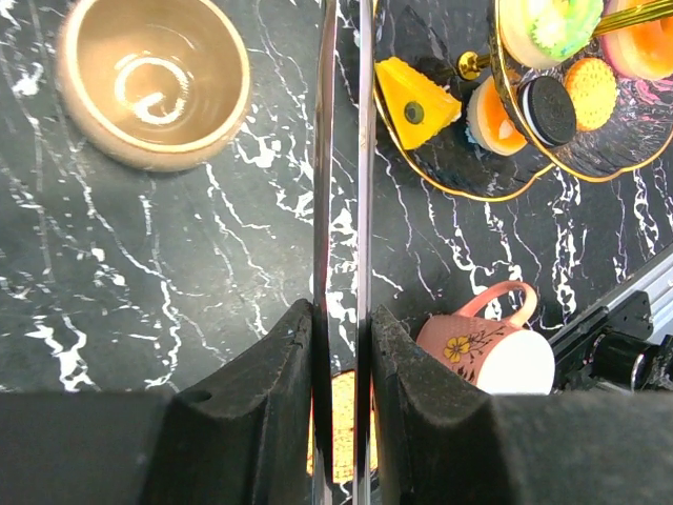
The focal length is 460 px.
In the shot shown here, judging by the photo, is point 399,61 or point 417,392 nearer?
point 417,392

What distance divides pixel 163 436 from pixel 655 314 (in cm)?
71.8

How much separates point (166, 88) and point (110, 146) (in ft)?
0.273

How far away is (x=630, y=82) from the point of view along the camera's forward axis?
0.320 metres

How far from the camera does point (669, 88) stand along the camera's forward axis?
0.318 meters

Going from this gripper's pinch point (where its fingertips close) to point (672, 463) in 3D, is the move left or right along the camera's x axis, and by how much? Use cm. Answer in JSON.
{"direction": "right", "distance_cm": 2.1}

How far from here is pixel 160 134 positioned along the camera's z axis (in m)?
0.305

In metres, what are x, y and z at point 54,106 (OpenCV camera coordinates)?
(-0.175, -0.090, 0.285)

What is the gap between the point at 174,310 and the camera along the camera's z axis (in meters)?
0.333

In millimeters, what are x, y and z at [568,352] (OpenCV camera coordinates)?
(271, 117, 521)

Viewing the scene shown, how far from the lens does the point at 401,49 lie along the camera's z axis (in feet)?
1.238

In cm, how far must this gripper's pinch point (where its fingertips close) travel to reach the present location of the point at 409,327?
28.9

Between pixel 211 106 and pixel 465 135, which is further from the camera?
pixel 465 135

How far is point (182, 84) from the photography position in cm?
30.4

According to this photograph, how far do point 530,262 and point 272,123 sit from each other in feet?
1.012

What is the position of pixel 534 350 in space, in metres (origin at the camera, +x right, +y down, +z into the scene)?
(0.156, 0.077, 0.352)

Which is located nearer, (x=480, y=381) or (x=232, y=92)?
(x=232, y=92)

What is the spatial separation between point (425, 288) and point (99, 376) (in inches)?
10.86

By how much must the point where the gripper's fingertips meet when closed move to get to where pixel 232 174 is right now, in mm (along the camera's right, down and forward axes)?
(-77, -77, 187)

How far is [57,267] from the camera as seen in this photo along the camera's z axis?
299mm

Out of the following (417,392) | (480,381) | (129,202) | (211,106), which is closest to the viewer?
(417,392)

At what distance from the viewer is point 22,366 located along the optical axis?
298 millimetres

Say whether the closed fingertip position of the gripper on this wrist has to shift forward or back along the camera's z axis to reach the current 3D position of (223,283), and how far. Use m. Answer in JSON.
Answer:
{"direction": "forward", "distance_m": 0.196}

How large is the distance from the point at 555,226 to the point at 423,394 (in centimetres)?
47.2

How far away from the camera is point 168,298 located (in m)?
0.331

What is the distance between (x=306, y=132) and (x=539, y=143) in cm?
17.1

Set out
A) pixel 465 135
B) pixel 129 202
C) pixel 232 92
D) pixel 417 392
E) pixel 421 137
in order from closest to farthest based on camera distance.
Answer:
pixel 417 392 → pixel 232 92 → pixel 129 202 → pixel 421 137 → pixel 465 135
